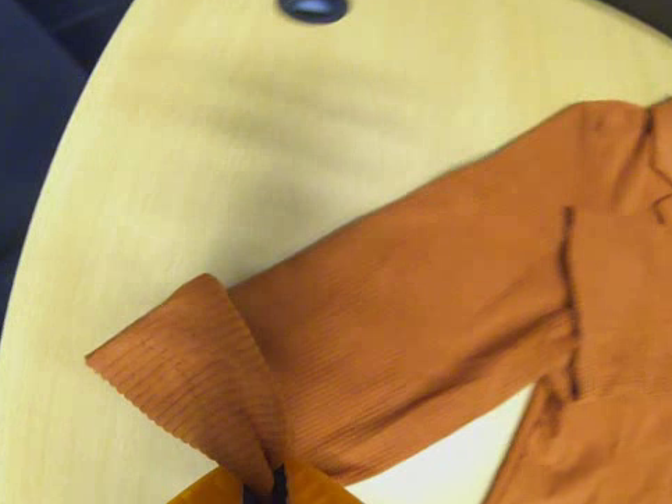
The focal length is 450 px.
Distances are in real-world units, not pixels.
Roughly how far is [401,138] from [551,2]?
0.760ft

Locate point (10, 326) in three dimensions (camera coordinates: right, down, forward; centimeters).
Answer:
(-20.7, 5.2, 22.5)

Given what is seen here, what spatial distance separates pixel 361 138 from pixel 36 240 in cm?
21.6

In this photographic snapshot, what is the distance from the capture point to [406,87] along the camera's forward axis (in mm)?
269

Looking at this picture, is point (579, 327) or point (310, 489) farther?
point (579, 327)

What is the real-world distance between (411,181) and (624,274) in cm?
16.4

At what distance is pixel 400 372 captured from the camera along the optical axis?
237 mm

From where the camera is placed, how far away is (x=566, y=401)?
0.785 ft

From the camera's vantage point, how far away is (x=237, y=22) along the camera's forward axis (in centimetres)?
26.8

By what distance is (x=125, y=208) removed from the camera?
0.243m

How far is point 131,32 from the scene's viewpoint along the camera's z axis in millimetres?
261

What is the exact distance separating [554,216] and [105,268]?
0.277 m

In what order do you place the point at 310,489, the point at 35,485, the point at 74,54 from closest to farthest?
the point at 310,489
the point at 35,485
the point at 74,54

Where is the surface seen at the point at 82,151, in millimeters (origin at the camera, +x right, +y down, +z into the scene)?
(-160, -77, 246)

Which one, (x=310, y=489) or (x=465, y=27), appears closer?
(x=310, y=489)

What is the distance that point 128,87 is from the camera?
25.5 centimetres

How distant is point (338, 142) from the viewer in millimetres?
259
